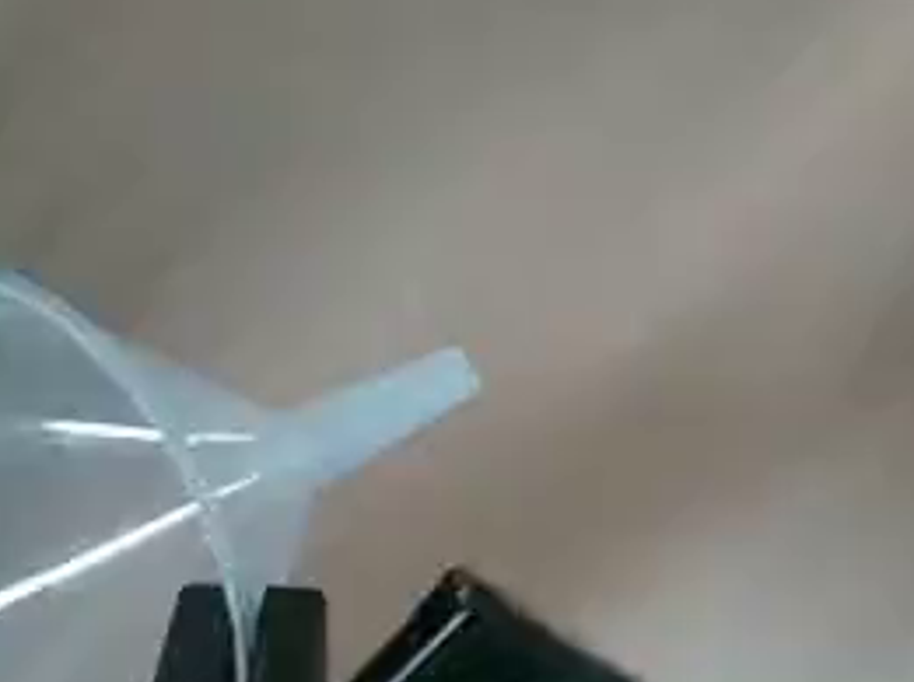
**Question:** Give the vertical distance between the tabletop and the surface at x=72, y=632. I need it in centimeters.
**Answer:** Its height is 27.2cm.

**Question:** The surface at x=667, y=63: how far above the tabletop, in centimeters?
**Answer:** It's 0.0cm up.

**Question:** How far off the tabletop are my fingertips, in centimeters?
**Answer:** The tips are 33.3cm up.

